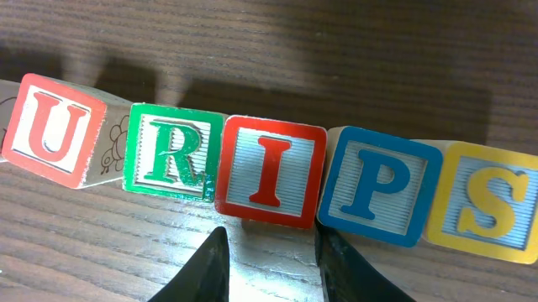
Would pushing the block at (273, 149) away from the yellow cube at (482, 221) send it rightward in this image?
no
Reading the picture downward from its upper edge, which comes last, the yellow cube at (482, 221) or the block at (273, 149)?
the yellow cube
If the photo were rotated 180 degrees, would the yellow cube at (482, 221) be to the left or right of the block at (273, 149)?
left
